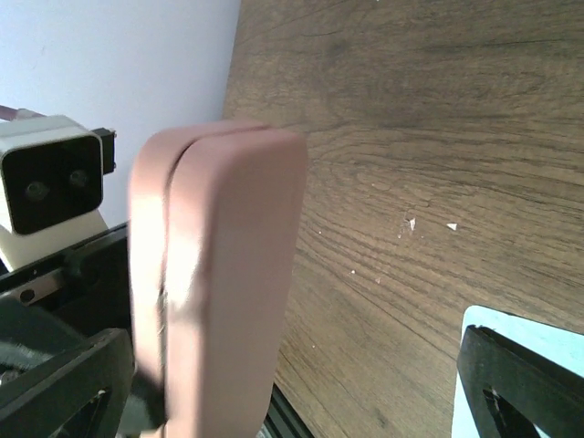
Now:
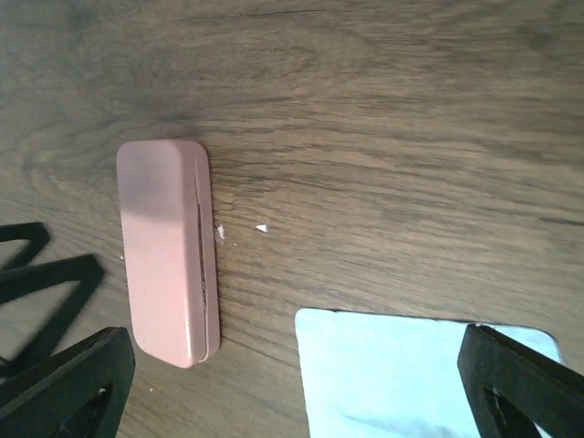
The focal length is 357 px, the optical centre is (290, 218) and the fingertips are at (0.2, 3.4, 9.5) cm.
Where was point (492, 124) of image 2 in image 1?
out of view
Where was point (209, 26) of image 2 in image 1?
[444, 54]
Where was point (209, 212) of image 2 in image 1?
[404, 205]
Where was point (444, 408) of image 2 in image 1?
out of view
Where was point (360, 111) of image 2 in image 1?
[582, 132]
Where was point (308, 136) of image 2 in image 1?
[520, 150]
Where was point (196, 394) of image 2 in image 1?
[351, 360]
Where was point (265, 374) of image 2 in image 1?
[421, 358]
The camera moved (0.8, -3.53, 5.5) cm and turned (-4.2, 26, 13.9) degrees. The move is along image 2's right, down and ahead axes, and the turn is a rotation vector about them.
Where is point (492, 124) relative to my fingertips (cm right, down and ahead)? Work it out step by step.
In image 1: out of view, so can't triangulate
Depth by eye ≈ 16.2 cm
Right of the camera = (x - centre x) · depth / focal length = (492 - 290) · 16.2 / 357 = 9.2 cm
Down from the camera = (y - centre y) · depth / focal length = (124 - 218) · 16.2 / 357 = -4.3 cm
Offset = (right, down, depth) - fingertips = (9.2, -4.3, 16.2) - (0.2, 3.4, 9.5) = (9.0, -7.7, 6.7) cm
Between the fingers? no
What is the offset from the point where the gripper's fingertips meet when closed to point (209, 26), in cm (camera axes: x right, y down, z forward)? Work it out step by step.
In image 1: (444, 54)
Lens distortion: small, but the shift is too small to rely on once the turn is undone
Depth by eye ≈ 23.5 cm
Right of the camera ≈ -5.4 cm
Down from the camera ≈ -12.8 cm
Offset = (right, down, depth) - fingertips = (-5.4, -12.8, 23.5) - (0.2, 3.4, 9.5) = (-5.6, -16.2, 14.0) cm
Between the fingers? no
